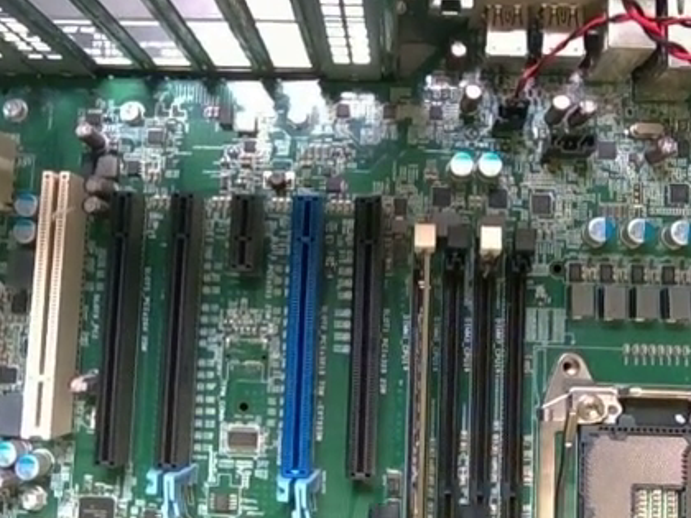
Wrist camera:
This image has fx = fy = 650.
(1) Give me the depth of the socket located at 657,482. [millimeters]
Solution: It's about 201mm away.
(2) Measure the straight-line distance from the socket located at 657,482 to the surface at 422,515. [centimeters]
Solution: It's about 7.7cm.
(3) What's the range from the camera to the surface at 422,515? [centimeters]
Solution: Its depth is about 20.6cm.
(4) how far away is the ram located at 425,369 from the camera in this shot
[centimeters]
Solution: Estimated at 21.0cm.
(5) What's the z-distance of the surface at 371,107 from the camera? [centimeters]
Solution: About 22.6cm.
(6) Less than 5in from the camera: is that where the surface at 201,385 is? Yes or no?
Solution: no
